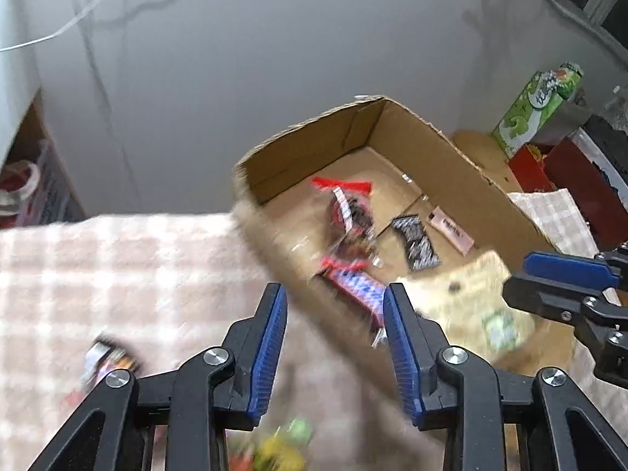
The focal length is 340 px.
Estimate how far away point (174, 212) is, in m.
0.83
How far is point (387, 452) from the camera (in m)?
0.18
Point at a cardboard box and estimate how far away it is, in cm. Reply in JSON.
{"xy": [341, 132], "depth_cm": 27.7}
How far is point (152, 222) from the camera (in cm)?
22.5
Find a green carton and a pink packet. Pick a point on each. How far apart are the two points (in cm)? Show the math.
Green carton: at (538, 105), depth: about 71.2 cm
Pink packet: at (450, 228), depth: about 28.7 cm
Difference in the image plane: about 49.4 cm
Depth difference = 71.2 - 28.7 = 42.5 cm
Straight-line distance = sqrt(difference in the image plane^2 + depth difference^2) = sqrt(49.4^2 + 42.5^2) = 65.2 cm
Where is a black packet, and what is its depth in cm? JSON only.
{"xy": [414, 247], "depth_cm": 26.0}
